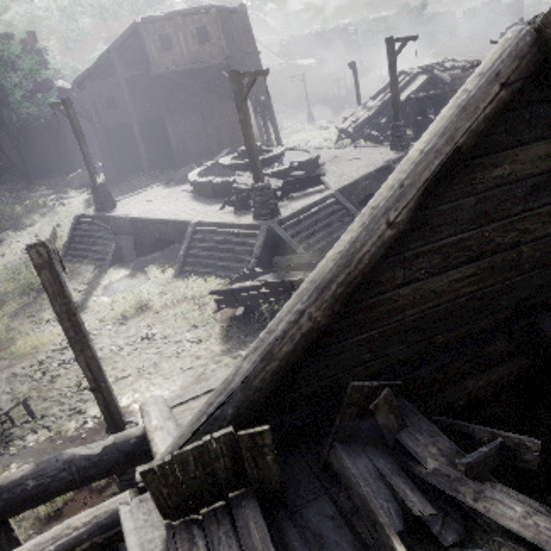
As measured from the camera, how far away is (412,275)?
5.47m

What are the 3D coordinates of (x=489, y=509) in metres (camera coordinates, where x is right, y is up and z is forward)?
(1.58, -1.73, 3.69)

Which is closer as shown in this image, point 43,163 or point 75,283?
point 75,283

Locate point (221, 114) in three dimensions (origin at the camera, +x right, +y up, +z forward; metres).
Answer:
(-3.54, 11.11, 40.57)

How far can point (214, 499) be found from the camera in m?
4.45

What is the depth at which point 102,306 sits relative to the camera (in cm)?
1862

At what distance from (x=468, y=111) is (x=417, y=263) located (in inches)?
58.4

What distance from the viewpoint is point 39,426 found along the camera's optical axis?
13068mm

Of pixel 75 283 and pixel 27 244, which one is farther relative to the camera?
pixel 75 283

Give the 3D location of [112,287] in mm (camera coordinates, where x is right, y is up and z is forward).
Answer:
(-5944, -560, 21169)

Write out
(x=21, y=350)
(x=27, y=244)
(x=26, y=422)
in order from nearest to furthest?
(x=27, y=244), (x=26, y=422), (x=21, y=350)

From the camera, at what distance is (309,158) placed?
2442 centimetres

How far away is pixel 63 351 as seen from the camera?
16.6 meters

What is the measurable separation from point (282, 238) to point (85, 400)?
8.20m

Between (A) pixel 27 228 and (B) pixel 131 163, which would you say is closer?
(A) pixel 27 228

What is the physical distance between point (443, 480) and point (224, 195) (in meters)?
21.1

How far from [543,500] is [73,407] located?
10.7 m

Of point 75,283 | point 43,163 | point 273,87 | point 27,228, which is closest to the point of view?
point 75,283

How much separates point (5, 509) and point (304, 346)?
462 centimetres

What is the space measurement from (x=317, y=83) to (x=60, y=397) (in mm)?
70641

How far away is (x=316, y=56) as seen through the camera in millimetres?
82555

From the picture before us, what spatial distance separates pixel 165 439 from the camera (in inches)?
230

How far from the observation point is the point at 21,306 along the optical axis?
68.5 feet
